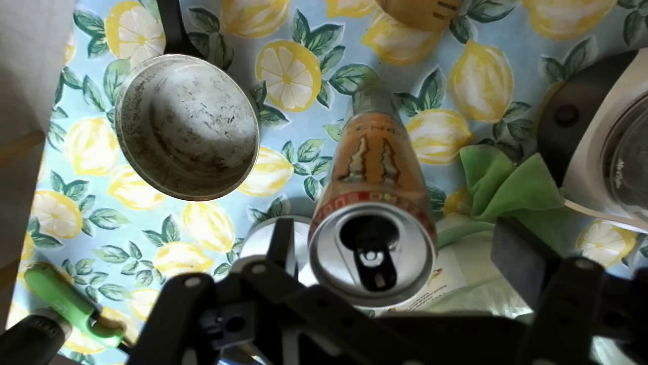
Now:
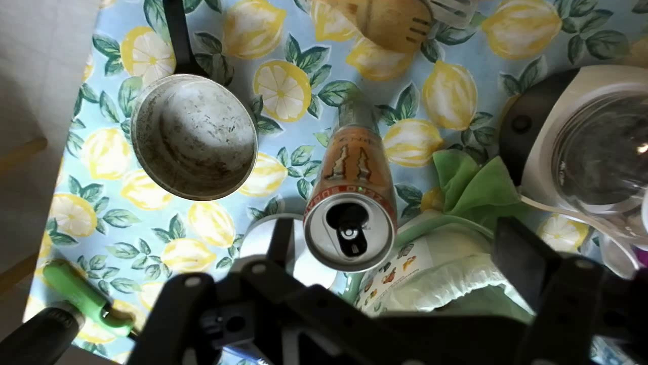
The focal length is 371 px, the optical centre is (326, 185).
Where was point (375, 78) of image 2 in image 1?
[396, 61]
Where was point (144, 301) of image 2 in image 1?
[135, 310]
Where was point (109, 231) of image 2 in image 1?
[96, 233]
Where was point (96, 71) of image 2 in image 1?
[79, 53]
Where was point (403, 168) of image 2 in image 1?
[425, 166]
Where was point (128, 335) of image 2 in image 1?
[118, 346]
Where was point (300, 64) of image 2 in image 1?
[310, 44]
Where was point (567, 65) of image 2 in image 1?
[621, 46]
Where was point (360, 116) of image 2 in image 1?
[379, 104]
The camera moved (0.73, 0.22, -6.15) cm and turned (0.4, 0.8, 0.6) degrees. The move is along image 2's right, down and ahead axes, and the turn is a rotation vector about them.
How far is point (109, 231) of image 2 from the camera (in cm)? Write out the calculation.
Same point in image 1: (96, 233)
Lens distortion: small
With the camera's turn undone = (96, 233) rotated by (-0.4, -0.8, -0.6) degrees = (89, 239)
Disparity in x = 89 − 109 = -20 px
Pixels from centre = 89 − 326 = -237 px
Depth = (focal length × move right − pixels from centre × move ahead) / disparity = (371 × 0.73 − (-237) × (-6.15)) / (-20) = (270.83 − 1457.55) / (-20) = -1186.72 / (-20) = 59.3 cm
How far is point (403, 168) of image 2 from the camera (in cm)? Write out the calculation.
Same point in image 1: (425, 166)
Lens distortion: small
With the camera's turn undone = (425, 166) rotated by (-0.4, -0.8, -0.6) degrees = (419, 168)
Disparity in x = 419 − 403 = 16 px
Pixels from centre = 419 − 326 = 93 px
Depth = (focal length × move right − pixels from centre × move ahead) / disparity = (371 × 0.73 − 93 × (-6.15)) / 16 = (270.83 − (-571.95)) / 16 = 842.78 / 16 = 52.7 cm
